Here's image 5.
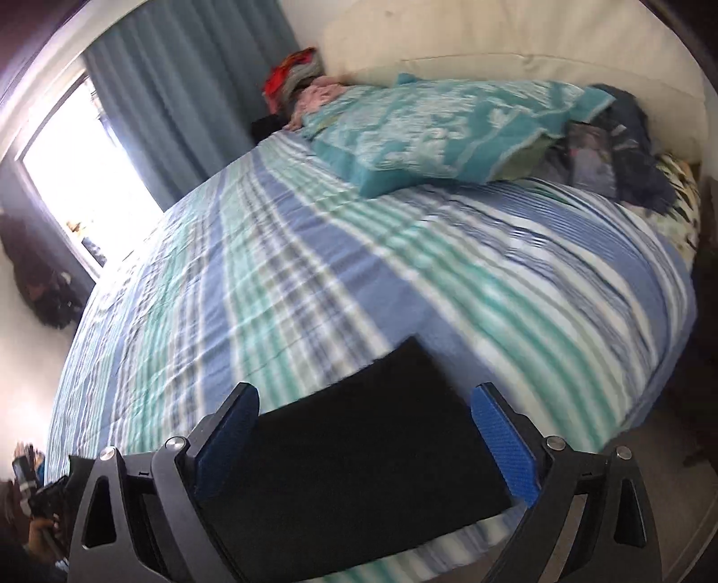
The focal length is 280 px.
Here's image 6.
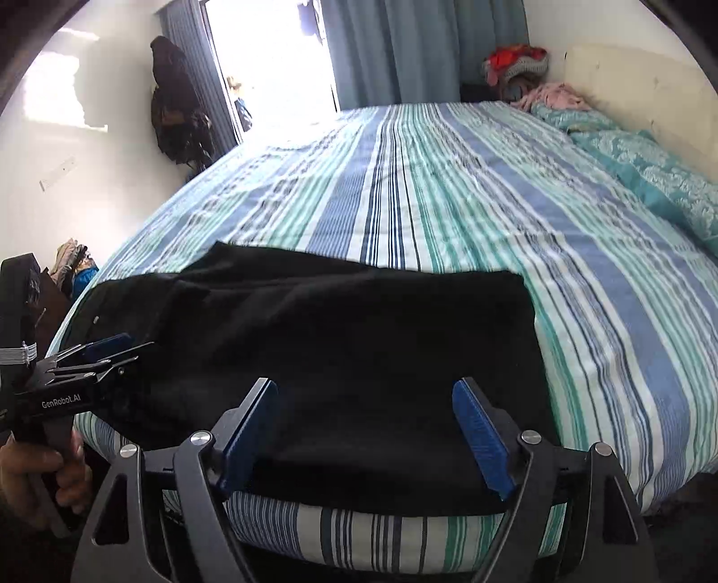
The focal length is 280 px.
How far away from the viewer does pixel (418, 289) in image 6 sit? 8.0 inches.
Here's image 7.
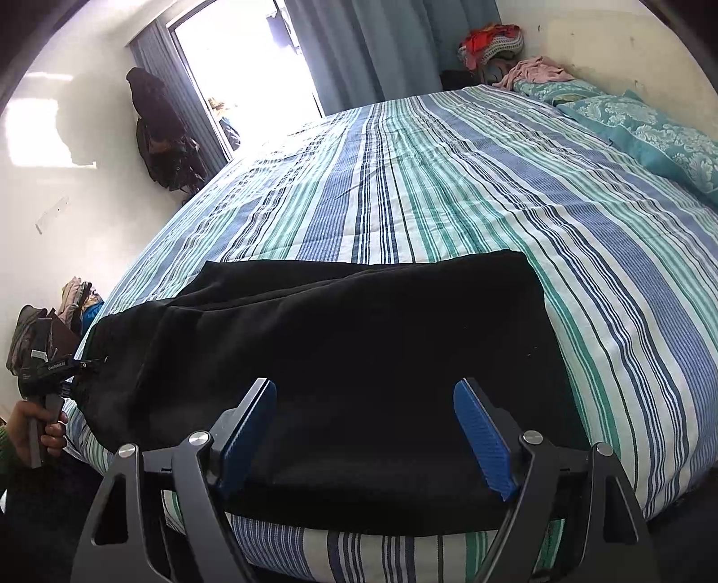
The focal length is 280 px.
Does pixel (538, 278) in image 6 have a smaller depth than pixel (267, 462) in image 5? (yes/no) No.
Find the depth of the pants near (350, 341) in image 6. 7.8 inches.
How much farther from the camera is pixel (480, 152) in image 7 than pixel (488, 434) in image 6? 14.7 inches.
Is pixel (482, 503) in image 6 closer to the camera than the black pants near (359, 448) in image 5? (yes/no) Yes.
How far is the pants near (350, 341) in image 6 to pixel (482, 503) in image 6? 5.5 inches.
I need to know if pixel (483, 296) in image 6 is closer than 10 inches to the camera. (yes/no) Yes.
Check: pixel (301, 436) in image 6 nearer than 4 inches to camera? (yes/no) No.
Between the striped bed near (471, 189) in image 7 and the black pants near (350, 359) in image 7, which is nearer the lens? The black pants.
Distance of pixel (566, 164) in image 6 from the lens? 19.0 inches.
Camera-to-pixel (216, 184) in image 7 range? 35.0 inches.
